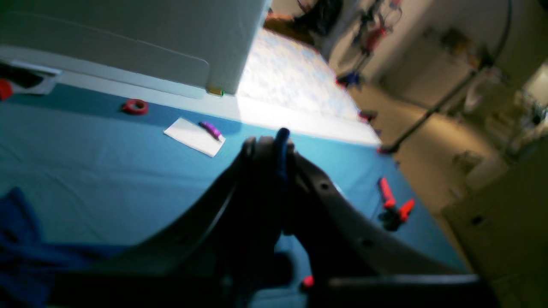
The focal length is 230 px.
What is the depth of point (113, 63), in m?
0.635
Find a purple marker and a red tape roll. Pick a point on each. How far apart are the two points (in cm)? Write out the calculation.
Purple marker: pixel (208, 126), depth ~ 63.1 cm
Red tape roll: pixel (135, 106), depth ~ 58.2 cm
Offset in the image plane ~ 17.3 cm
Depth offset = 63.1 - 58.2 = 4.9 cm
Straight-line distance = sqrt(offset in the image plane**2 + depth offset**2) = sqrt(17.3**2 + 4.9**2) = 18.0 cm
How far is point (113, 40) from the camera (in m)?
0.593
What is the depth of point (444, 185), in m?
2.273
